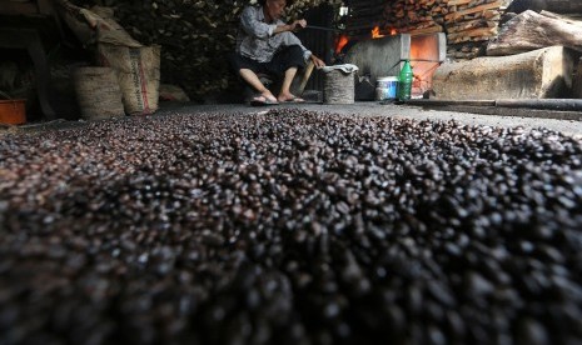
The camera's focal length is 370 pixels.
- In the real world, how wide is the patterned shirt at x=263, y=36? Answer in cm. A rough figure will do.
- 46cm
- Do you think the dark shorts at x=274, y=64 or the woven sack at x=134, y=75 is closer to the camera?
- the woven sack
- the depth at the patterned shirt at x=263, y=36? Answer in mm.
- 3471mm
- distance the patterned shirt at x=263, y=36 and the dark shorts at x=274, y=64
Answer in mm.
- 460mm
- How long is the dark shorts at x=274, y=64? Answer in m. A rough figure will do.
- 0.74m
